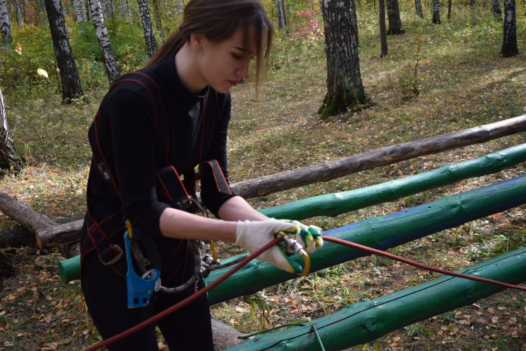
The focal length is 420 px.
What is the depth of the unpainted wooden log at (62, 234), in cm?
338.5
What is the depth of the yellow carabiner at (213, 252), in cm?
162.8
